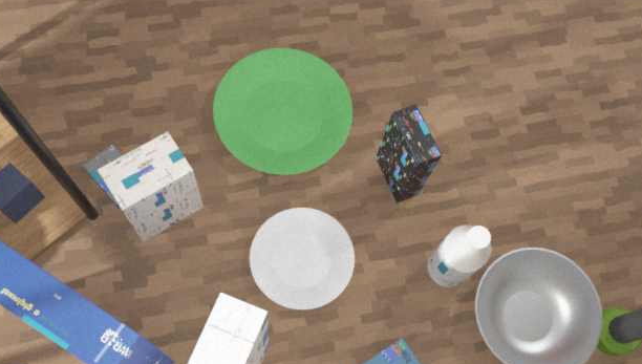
**How far is the spot at (x=163, y=207) from where the picture was taken in cm?**
98.0

**which is deeper the block @ (x=12, y=193) or the spot at (x=255, y=308)**
block @ (x=12, y=193)

**depth from camera for the bowl @ (x=538, y=313)
In cm, please.**
105.3

**Camera distance of the plate @ (x=302, y=258) in cm?**
105.8

**Give the depth of the spot at (x=56, y=232) relative to the camera. In cm, please.**
103.6

**Camera distance of the spot at (x=264, y=158) in cm?**
109.9

**In this image, is the spot at (x=303, y=209) over 200 cm away from the camera?**
no

**From the camera, how far is the spot at (x=346, y=25) in cm?**
120.6

